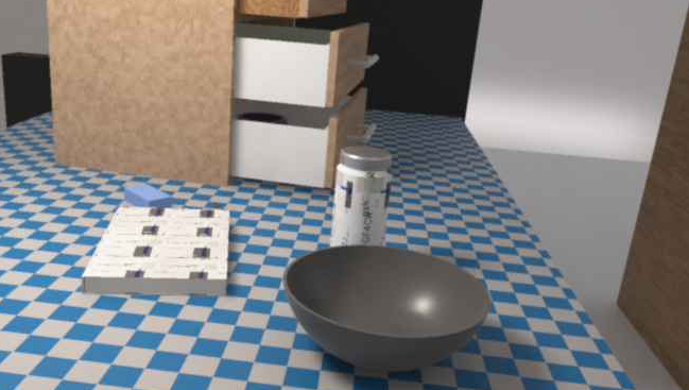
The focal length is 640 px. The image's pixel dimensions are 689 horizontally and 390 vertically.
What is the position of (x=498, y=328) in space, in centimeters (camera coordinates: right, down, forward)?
(14.8, 12.9, 63.1)

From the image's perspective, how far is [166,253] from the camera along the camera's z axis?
2.226 feet

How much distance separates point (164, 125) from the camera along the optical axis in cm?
96.6

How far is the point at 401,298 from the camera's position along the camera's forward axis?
63.1 cm

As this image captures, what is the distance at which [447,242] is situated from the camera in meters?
0.84

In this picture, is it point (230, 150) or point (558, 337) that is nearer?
point (558, 337)

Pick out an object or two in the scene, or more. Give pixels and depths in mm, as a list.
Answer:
- bowl (384,305): 629 mm
- book (161,253): 677 mm
- jar (361,197): 685 mm
- block (147,197): 846 mm

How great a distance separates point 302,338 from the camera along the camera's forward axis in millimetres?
577

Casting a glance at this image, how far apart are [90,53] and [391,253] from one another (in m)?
0.59

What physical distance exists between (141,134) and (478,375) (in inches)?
25.56

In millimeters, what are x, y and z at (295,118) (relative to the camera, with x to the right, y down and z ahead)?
(-99, -155, 1300)

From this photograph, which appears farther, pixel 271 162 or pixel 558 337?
pixel 271 162

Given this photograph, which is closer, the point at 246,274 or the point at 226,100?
the point at 246,274

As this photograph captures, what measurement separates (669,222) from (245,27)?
5.636 ft

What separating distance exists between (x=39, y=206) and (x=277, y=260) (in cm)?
34.4

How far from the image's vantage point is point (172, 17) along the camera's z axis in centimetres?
91.6

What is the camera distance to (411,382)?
20.86 inches

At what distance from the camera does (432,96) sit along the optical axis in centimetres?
171.3
